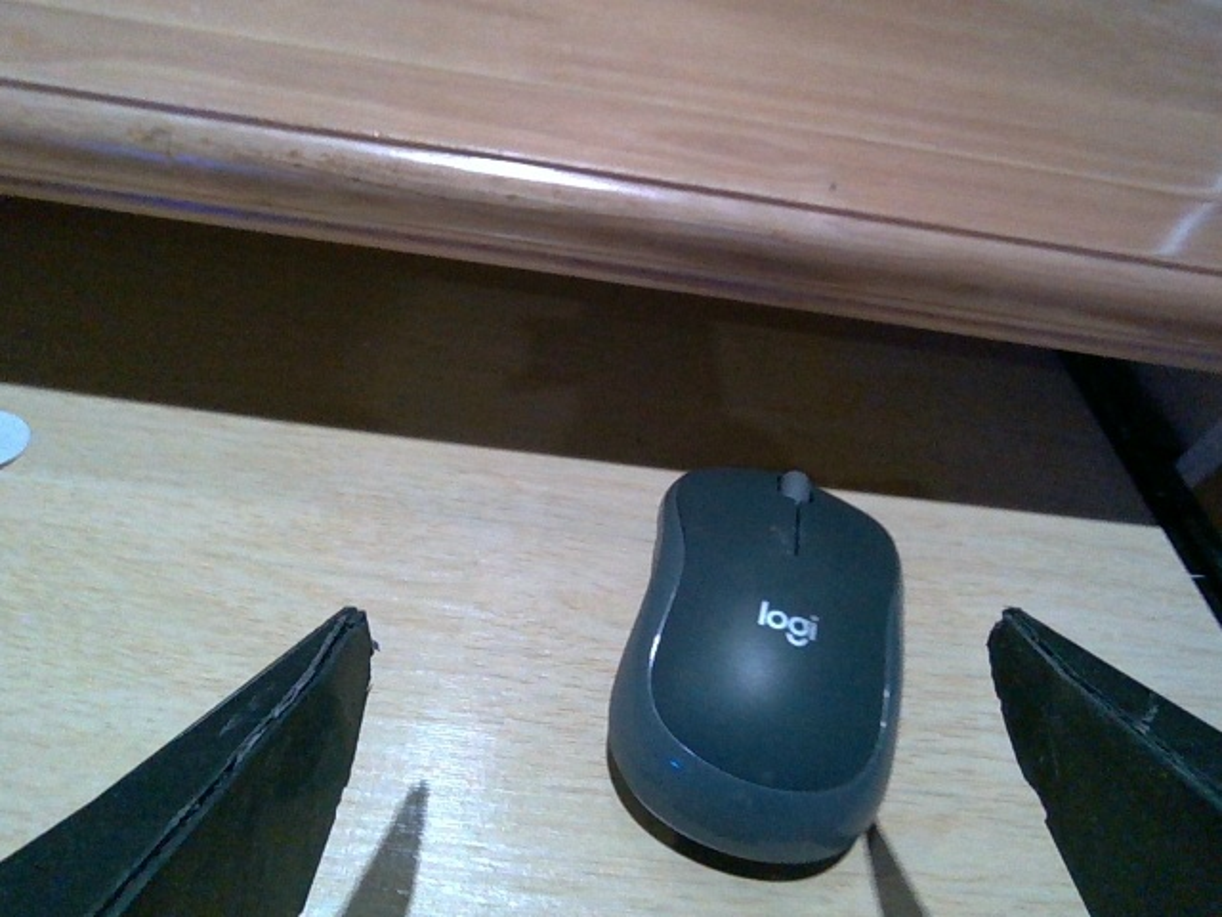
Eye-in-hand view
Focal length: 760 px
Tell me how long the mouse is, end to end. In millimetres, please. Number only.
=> 82
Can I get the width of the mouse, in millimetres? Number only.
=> 54
